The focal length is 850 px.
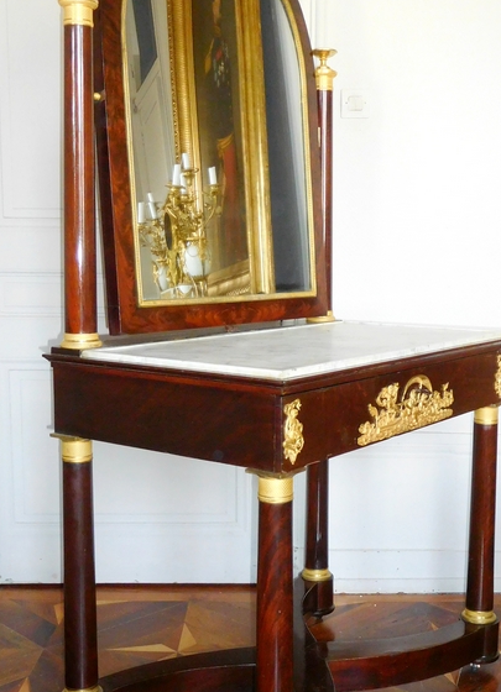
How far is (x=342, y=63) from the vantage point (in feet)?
8.47

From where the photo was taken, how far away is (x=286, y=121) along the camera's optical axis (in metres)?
2.13

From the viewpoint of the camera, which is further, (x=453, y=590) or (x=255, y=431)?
(x=453, y=590)

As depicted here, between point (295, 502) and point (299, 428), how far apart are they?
1.27 m

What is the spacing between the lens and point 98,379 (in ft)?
5.35

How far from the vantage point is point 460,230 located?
2.63m

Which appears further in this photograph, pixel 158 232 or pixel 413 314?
pixel 413 314

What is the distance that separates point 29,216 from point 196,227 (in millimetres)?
908

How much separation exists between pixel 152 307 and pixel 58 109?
1.10 metres

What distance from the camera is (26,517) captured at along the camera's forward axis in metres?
2.68

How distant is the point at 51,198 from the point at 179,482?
969 mm

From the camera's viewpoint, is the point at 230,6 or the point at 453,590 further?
the point at 453,590

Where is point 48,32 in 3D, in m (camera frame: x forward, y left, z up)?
(2.54, 0.60, 0.93)

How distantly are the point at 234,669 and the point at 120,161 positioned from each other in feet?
3.75

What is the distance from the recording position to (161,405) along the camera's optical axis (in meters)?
1.55

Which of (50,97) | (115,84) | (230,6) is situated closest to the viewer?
(115,84)

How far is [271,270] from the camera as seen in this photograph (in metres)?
2.06

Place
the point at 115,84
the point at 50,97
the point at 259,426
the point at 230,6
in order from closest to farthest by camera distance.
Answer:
the point at 259,426 → the point at 115,84 → the point at 230,6 → the point at 50,97

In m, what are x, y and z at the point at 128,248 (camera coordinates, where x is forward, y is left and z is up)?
(1.69, 0.24, 0.19)

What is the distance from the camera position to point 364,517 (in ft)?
8.90

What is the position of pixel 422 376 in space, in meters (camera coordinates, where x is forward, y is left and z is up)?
(1.74, -0.35, -0.06)

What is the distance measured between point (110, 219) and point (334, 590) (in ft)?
5.13

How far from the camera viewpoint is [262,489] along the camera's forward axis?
147 cm
